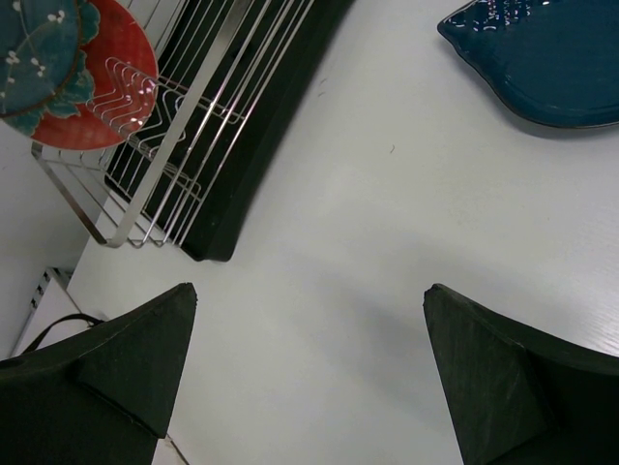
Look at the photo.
How far does the camera sit from point (x=444, y=201) (centimeters)? 34.6cm
At what distance from the camera does point (x=71, y=403) appear (centimeters)? 7.2cm
Could you estimate how far point (x=344, y=451) is from the camera (centimeters)? 34.7cm
Say which is more distant from the camera: point (x=41, y=450) or point (x=3, y=298). Point (x=3, y=298)
